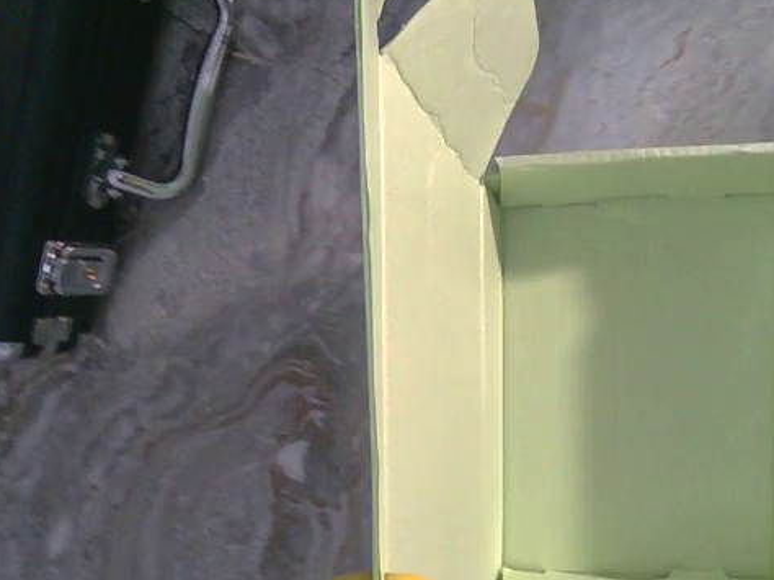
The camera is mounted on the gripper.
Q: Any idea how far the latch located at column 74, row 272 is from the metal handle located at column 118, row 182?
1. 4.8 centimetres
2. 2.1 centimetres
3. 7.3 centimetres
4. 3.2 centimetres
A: 1
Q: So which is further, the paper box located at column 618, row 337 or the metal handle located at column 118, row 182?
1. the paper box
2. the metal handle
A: 2
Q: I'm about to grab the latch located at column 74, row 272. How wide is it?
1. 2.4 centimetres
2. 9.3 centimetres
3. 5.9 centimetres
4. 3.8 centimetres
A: 1
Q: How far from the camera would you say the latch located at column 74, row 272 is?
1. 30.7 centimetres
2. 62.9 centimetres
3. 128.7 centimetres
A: 1
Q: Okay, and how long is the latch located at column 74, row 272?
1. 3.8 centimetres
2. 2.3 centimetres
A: 1
